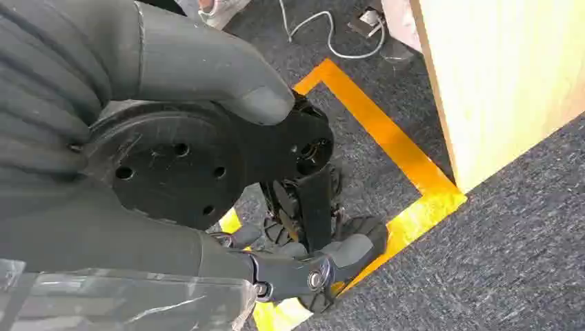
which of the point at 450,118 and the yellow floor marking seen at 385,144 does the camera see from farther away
The yellow floor marking seen at 385,144

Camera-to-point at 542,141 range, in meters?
0.529m

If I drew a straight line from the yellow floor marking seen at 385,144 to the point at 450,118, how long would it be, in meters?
0.323m

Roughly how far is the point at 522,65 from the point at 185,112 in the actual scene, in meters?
0.377m

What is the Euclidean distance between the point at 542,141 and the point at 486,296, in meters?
0.294m

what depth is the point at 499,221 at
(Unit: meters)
0.511m

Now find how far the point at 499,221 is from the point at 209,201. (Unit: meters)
0.521m

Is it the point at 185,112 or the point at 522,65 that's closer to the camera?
The point at 185,112

